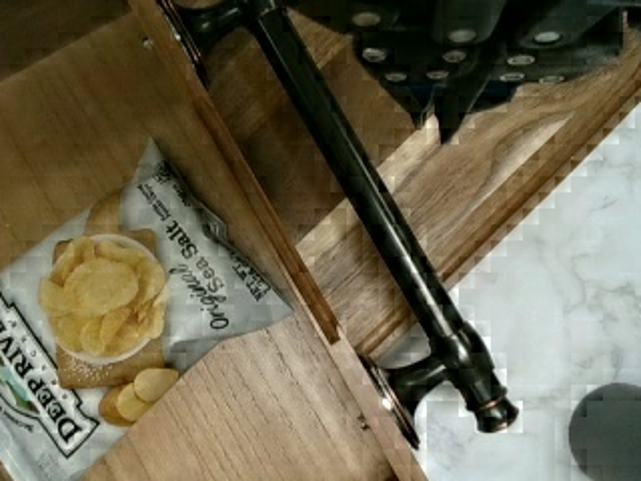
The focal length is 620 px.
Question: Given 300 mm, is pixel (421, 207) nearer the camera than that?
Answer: No.

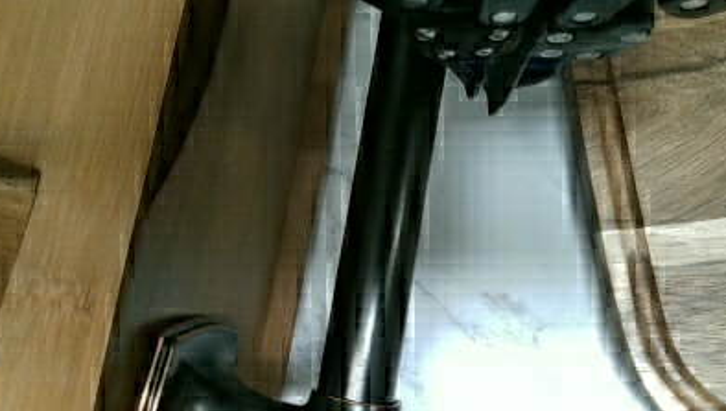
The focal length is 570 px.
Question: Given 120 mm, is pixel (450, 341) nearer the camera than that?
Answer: No.

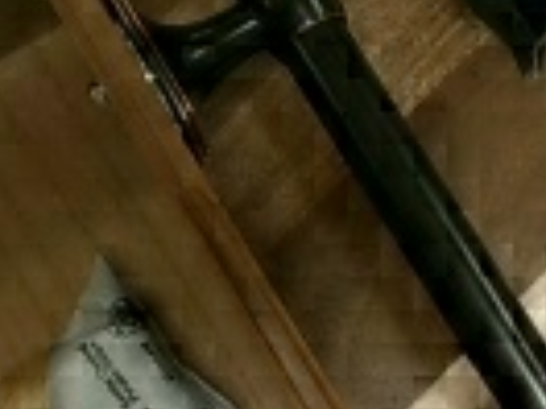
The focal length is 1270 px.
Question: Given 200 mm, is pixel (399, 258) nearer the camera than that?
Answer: No.

